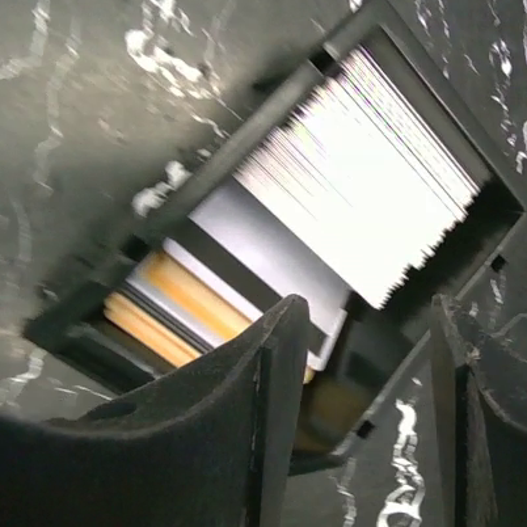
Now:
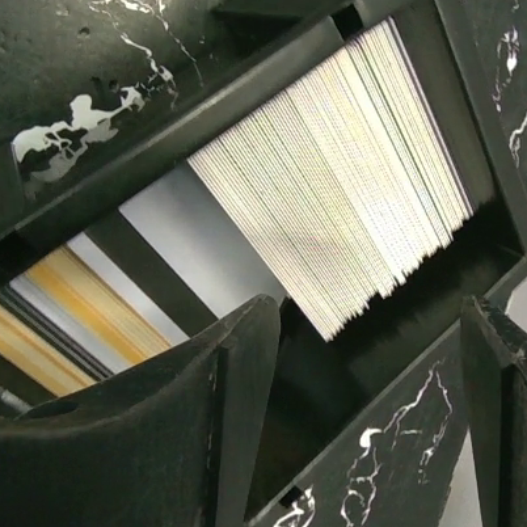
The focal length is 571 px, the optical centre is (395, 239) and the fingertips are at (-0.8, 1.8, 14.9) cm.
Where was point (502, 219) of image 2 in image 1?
[503, 192]
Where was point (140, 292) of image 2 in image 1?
[220, 281]
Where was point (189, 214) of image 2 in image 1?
[245, 218]
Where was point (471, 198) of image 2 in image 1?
[474, 179]
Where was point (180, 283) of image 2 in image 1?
[247, 271]
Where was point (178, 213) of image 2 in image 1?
[237, 217]
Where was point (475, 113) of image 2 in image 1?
[448, 110]
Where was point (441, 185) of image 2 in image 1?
[444, 172]
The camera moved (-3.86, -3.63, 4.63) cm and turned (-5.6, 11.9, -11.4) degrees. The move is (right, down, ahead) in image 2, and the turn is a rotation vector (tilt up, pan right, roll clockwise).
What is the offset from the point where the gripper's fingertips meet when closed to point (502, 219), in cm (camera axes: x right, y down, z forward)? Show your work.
In image 1: (503, 192)
Lens distortion: small
Without the rotation = (503, 192) rotated by (5.6, -11.9, 11.4) degrees = (397, 147)
Parallax in x = 397 − 502 = -105 px
Pixels from centre = 397 − 395 = 2 px
Depth = (focal length × move right − pixels from centre × move ahead) ÷ parallax = (571 × (-3.86) − 2 × 4.63) ÷ (-105) = (-2204.06 − 9.26) ÷ (-105) = -2213.32 ÷ (-105) = 21.1 cm
Right of the camera = (x − centre x) × depth ÷ focal length = (502 − 395) × 21.1 ÷ 571 = 4.0 cm
Down from the camera = (y − centre y) × depth ÷ focal length = (219 − 239) × 21.1 ÷ 571 = -0.7 cm
From the fingertips = (right, down, depth) − fingertips = (4.0, -0.7, 21.1) − (-0.8, 1.8, 14.9) = (4.8, -2.5, 6.2) cm
Between the fingers? no
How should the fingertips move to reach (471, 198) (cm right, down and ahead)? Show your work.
In image 1: (474, 179)
Lens distortion: small
Without the rotation = (474, 179) rotated by (5.6, -11.9, 11.4) degrees = (372, 128)
Parallax in x = 372 − 471 = -99 px
Pixels from centre = 372 − 395 = -23 px
Depth = (focal length × move right − pixels from centre × move ahead) ÷ parallax = (571 × (-3.86) − (-23) × 4.63) ÷ (-99) = (-2204.06 − (-106.49)) ÷ (-99) = -2097.57 ÷ (-99) = 21.2 cm
Right of the camera = (x − centre x) × depth ÷ focal length = (471 − 395) × 21.2 ÷ 571 = 2.8 cm
Down from the camera = (y − centre y) × depth ÷ focal length = (198 − 239) × 21.2 ÷ 571 = -1.5 cm
From the fingertips = (right, down, depth) − fingertips = (2.8, -1.5, 21.2) − (-0.8, 1.8, 14.9) = (3.6, -3.3, 6.3) cm
Between the fingers? no
